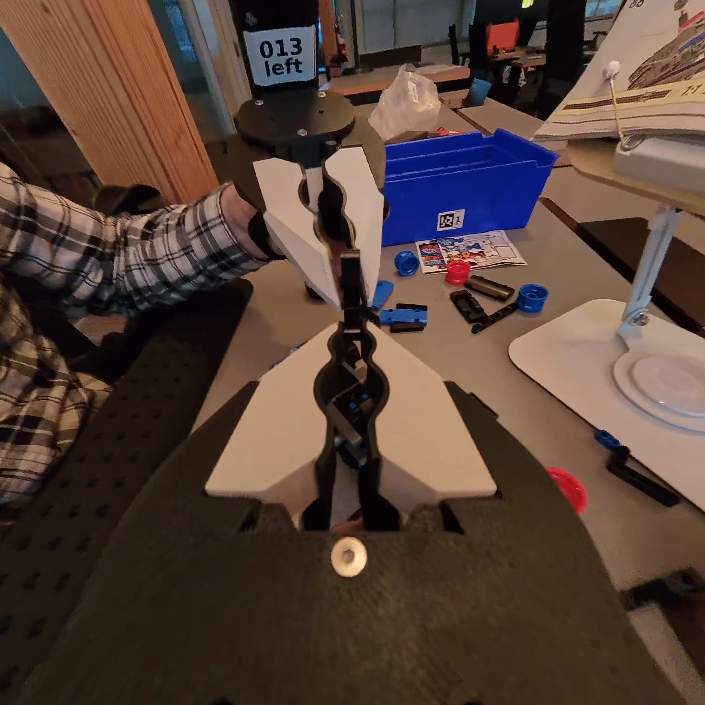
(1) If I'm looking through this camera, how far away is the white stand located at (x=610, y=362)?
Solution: The depth is 28.3 cm.
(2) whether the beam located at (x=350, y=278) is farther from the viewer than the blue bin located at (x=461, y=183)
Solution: No
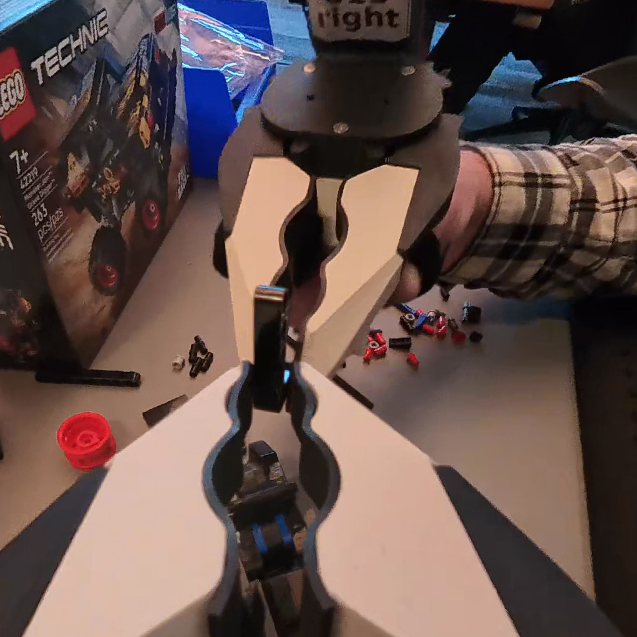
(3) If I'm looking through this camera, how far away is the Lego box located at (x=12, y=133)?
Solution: The depth is 24.9 cm.
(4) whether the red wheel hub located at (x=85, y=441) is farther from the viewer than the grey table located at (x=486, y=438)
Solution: No
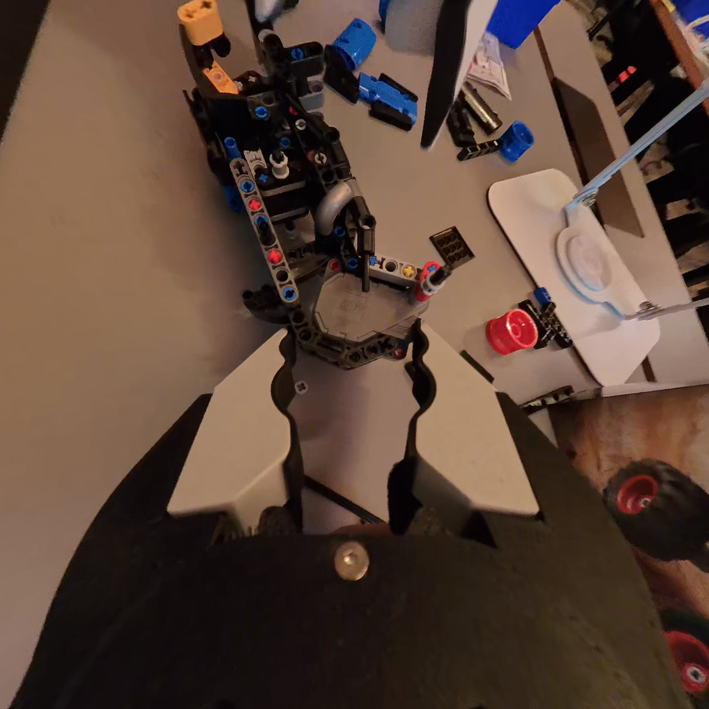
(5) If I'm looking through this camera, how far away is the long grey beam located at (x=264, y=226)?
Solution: The depth is 12.0 cm.
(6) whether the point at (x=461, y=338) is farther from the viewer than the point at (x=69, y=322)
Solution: Yes
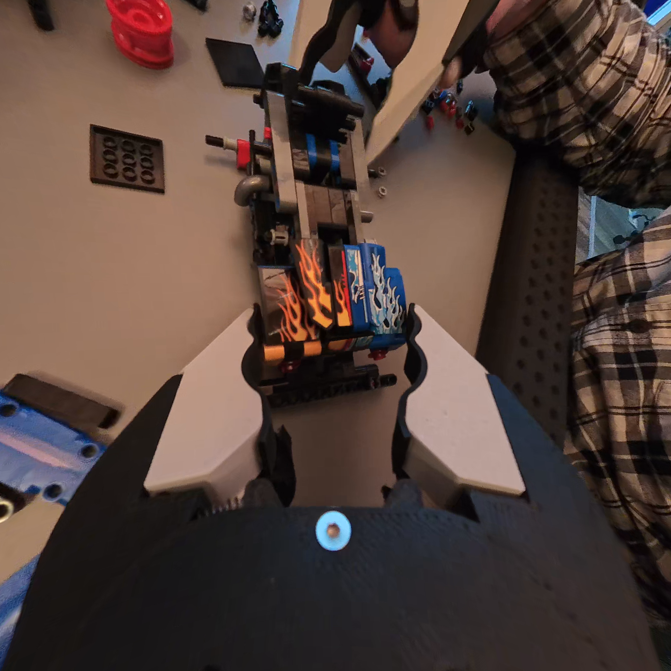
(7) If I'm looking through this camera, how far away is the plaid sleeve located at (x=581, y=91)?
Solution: The depth is 26.4 cm.
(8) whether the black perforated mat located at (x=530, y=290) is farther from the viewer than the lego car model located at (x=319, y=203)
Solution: Yes
